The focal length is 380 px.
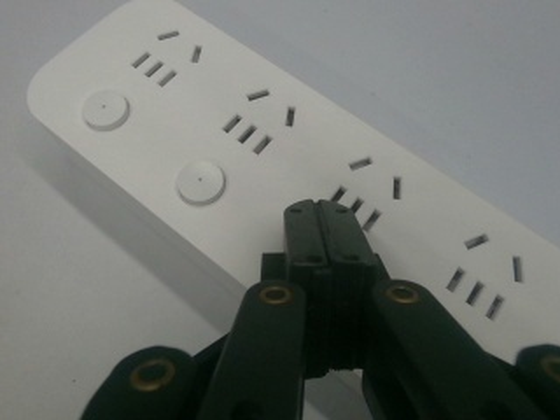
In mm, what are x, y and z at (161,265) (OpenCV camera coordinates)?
(-43, 20, 138)

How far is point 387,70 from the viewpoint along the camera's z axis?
0.175 meters

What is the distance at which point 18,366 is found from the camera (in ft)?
0.403

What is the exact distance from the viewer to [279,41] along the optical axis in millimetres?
178

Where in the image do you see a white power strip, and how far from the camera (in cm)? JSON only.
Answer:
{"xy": [163, 123], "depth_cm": 12.3}

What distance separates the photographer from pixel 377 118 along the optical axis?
16.5 cm

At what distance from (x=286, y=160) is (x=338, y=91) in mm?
66

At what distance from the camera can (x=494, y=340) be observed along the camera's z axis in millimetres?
103

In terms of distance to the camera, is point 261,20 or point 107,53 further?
point 261,20

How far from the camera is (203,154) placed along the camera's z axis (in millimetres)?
119

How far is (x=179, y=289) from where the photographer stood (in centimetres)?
13.5

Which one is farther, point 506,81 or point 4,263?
point 506,81

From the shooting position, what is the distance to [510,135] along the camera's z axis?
0.544 feet

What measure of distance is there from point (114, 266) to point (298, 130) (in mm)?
82

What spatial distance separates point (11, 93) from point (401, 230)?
16.8 centimetres

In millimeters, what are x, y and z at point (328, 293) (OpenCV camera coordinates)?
(9, 16, 74)

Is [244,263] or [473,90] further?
[473,90]

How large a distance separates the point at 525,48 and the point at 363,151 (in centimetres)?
12.5
